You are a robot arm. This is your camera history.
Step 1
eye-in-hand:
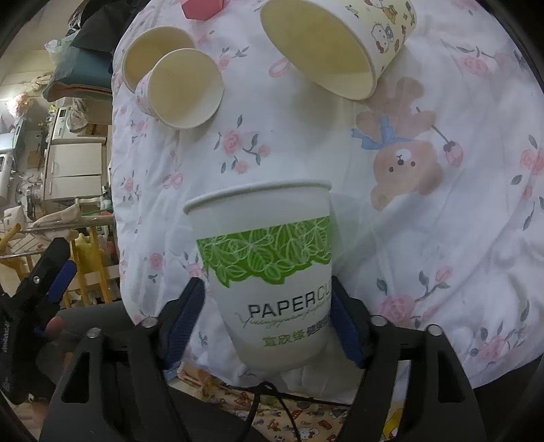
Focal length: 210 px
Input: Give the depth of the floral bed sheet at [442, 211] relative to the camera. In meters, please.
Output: 0.074 meters
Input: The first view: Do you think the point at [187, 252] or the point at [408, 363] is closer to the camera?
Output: The point at [408, 363]
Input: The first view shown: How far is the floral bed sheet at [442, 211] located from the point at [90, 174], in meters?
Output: 2.807 meters
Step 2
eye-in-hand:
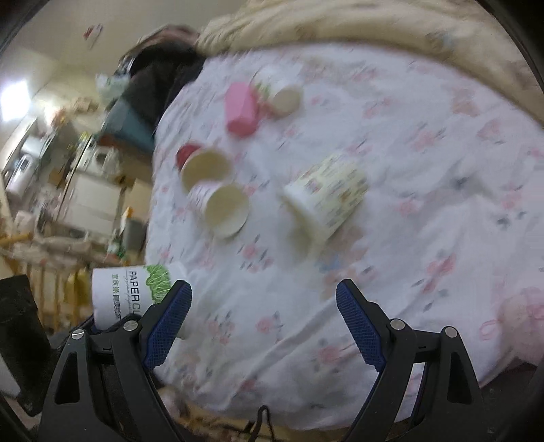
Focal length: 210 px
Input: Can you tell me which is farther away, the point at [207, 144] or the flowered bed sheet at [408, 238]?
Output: The point at [207, 144]
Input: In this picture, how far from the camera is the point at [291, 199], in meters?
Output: 0.174 meters
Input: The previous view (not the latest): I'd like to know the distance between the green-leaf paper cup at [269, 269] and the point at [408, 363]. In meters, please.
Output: 0.103 meters
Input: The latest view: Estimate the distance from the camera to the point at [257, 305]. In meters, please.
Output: 0.237 meters
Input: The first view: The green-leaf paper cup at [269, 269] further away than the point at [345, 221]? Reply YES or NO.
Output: NO
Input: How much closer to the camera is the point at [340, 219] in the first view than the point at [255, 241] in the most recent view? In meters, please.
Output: 0.162 meters
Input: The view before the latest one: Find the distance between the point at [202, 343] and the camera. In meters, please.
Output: 0.180 meters
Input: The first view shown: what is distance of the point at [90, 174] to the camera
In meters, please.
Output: 1.790 meters
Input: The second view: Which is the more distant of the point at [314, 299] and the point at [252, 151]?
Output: The point at [252, 151]
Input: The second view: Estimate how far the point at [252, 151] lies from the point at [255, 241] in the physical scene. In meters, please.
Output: 0.149 meters
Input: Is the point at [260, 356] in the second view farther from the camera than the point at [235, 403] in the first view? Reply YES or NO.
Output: NO
